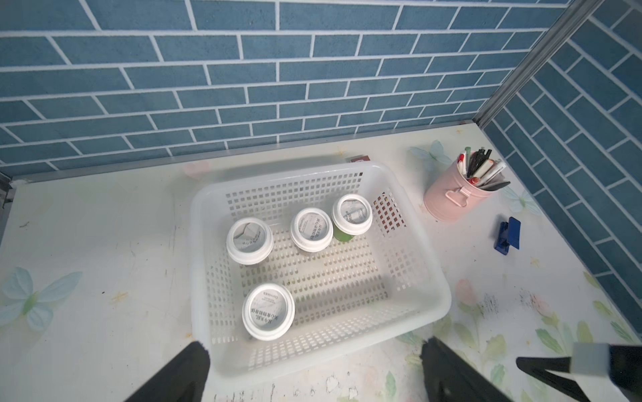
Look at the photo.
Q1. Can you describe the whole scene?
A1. A white plastic basket holding four round white-lidded containers sits on a pale surface decorated with flowers and leaves. To its right are a pink cup full of pens and a small dark blue object. Blue brick-patterned walls stand behind, and dark gripper parts show along the bottom edge.

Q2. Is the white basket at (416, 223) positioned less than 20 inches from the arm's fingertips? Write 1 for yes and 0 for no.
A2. 1

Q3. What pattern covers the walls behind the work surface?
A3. The walls have a blue brick pattern with pale lines between the bricks.

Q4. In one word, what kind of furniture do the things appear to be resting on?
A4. Table

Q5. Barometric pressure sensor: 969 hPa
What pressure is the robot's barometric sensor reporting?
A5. 969 hPa

